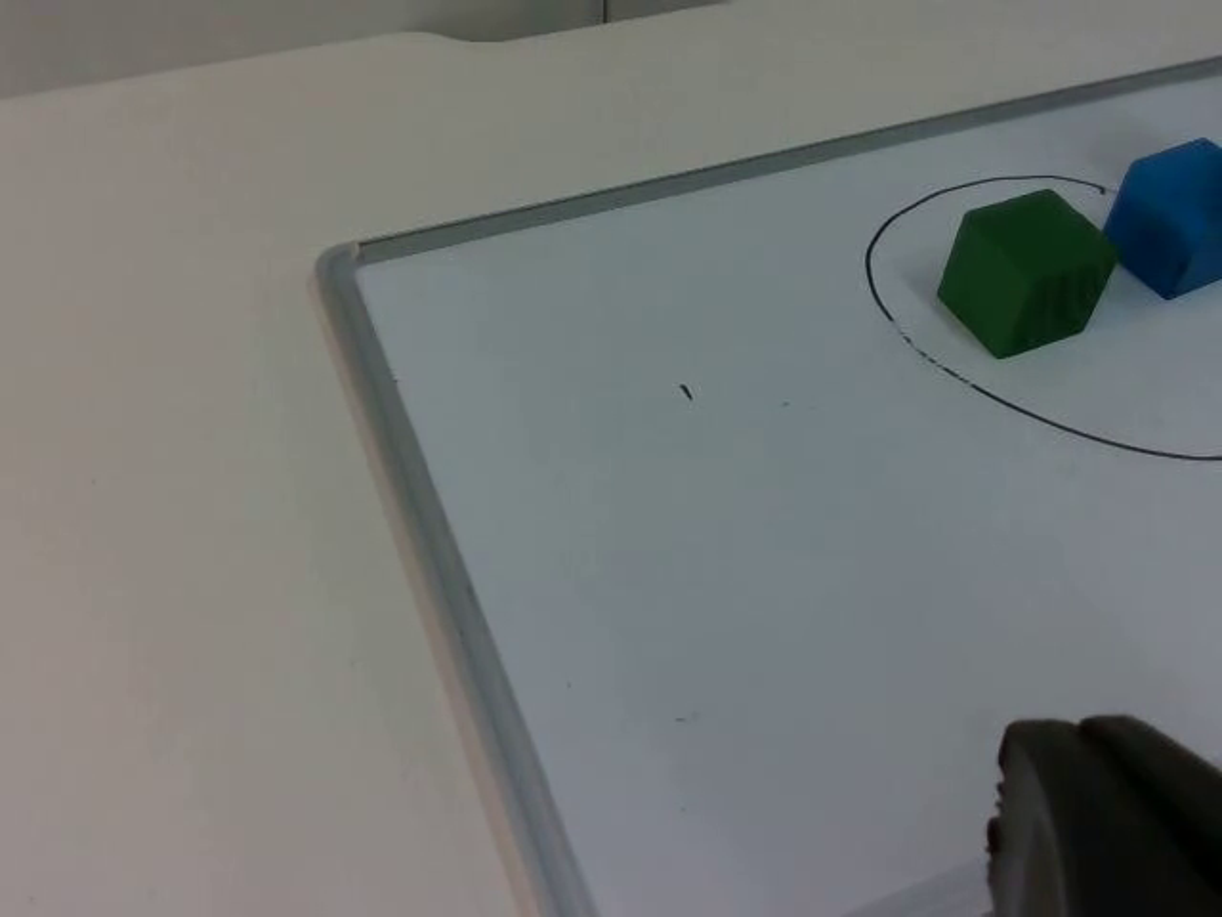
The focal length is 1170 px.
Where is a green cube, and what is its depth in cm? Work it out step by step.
Pixel: (1028, 268)
Edge pixels: (968, 213), (1084, 330)
Size in the image = sqrt((1084 - 968)^2 + (330 - 213)^2) = 165 px
Actual size ≈ 7.9 cm
Depth = focal length * actual size / size in the image = 1170 * 7.9 / 165 = 56.0 cm
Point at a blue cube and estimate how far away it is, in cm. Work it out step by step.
Pixel: (1165, 224)
Edge pixels: (1162, 153), (1162, 295)
Size in the image = 295 - 153 = 142 px
Actual size ≈ 6.6 cm
Depth = focal length * actual size / size in the image = 1170 * 6.6 / 142 = 54.4 cm
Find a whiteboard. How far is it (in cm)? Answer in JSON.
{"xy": [770, 543], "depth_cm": 47.2}
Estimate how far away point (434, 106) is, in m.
0.67
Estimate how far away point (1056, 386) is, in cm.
53.3
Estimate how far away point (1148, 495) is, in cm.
49.4
